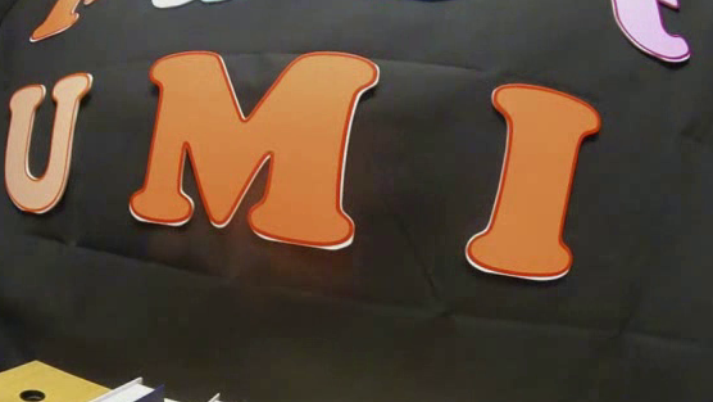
the black cloth wall located at (366, 343) distance from viewpoint (mm): 572
pixel (334, 298) to the black cloth wall located at (366, 343) straight line (mm): 91
pixel (122, 226) camera depth (mm): 608
estimated depth of pixel (427, 217) (mm): 555
pixel (117, 53) depth estimate (mm): 623
pixel (334, 298) depth value (mm): 575
spatial distance pixel (427, 217) to pixel (117, 53) (mm): 638
